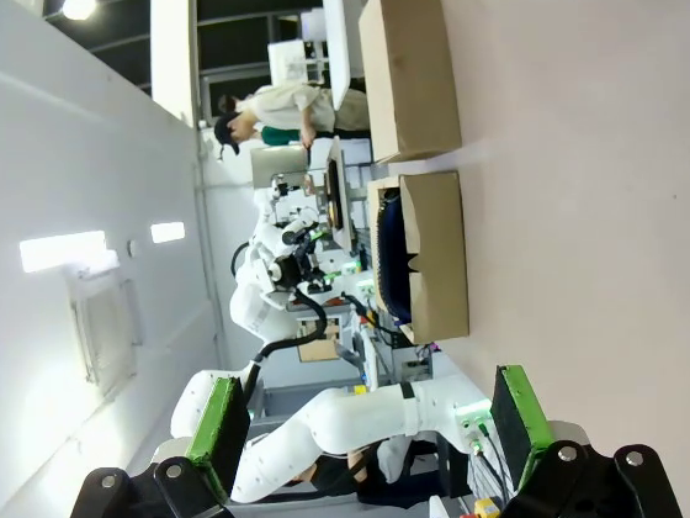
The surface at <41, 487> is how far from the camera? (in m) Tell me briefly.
Roughly 1.74 m from the viewpoint.
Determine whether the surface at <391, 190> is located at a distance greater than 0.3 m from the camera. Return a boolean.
true
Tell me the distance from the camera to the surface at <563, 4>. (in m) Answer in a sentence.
The surface at <563, 4> sits about 0.29 m away.
